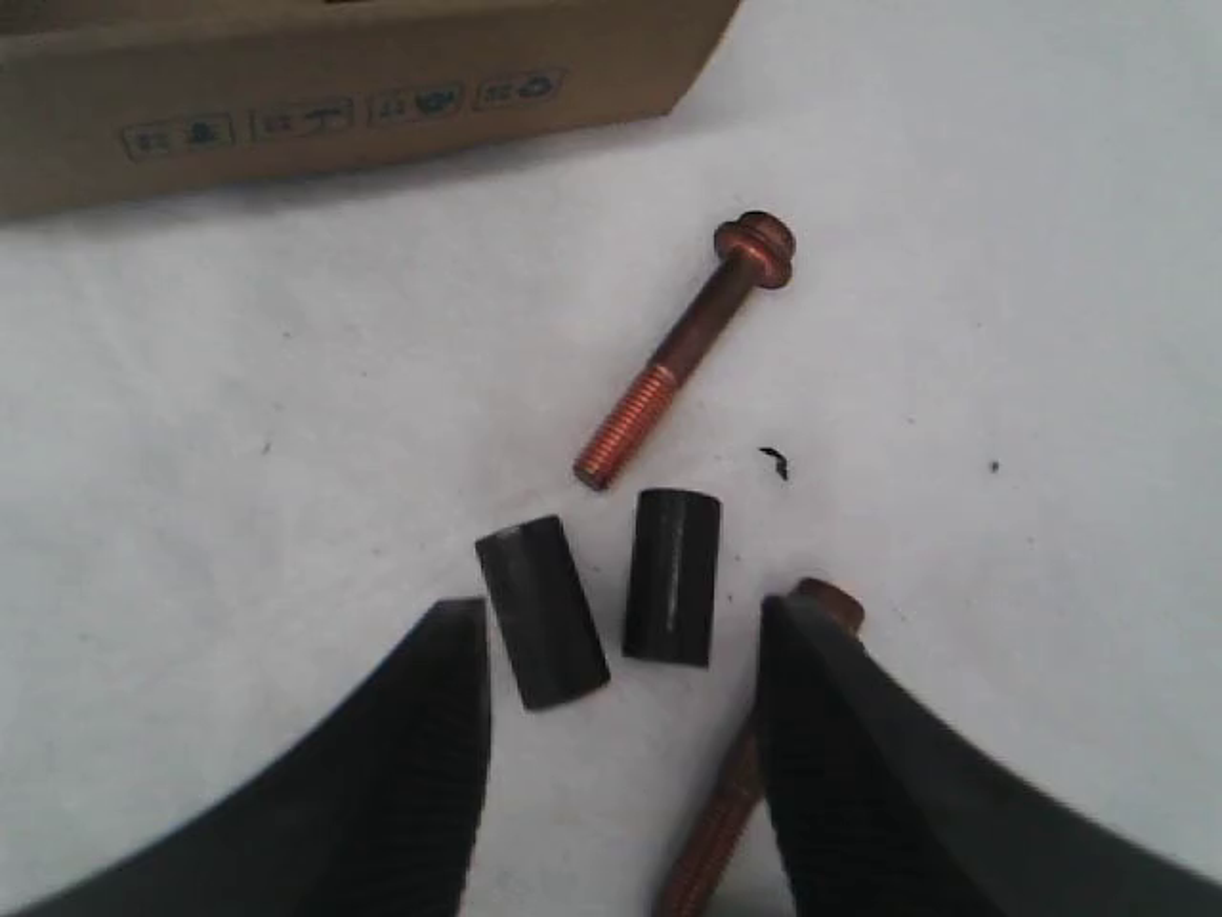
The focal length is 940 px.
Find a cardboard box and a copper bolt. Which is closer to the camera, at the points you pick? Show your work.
Cardboard box: pixel (346, 85), depth ≈ 17.3 cm
Copper bolt: pixel (690, 354), depth ≈ 20.5 cm
Comparison: 17.3 < 20.5
Answer: cardboard box
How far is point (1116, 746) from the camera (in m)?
0.224
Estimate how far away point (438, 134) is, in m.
0.200
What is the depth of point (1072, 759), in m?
0.220
